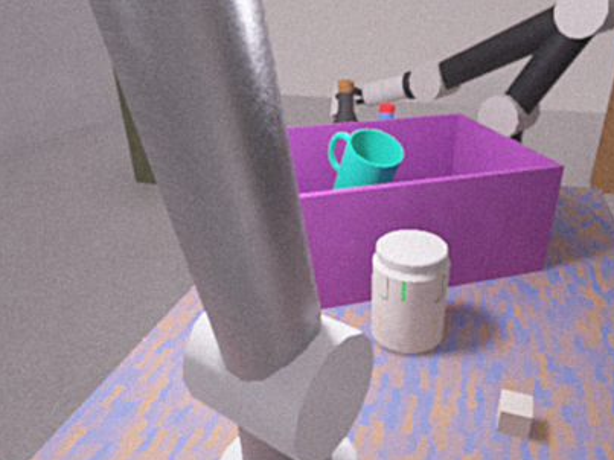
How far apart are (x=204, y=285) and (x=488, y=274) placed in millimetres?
552

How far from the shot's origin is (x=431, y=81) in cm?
109.0

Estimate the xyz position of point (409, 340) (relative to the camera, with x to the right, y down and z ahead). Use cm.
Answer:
(12.1, 13.0, 59.7)

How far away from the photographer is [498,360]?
1.955 ft

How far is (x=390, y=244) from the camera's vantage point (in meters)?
0.59

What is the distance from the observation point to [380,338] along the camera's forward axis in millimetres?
621

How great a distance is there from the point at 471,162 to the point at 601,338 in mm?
397

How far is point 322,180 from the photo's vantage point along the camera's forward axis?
0.94m

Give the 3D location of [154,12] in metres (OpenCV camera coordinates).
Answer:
(-0.059, -0.085, 0.205)

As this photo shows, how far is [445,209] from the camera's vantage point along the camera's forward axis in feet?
2.21

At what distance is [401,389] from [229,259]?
359 millimetres

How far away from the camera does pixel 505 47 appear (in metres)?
0.93

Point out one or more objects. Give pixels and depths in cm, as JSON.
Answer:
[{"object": "mug", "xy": [369, 150], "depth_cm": 82.6}, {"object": "cube", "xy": [514, 415], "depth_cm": 48.7}, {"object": "jar", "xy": [409, 291], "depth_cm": 56.7}]

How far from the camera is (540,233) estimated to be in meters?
0.73
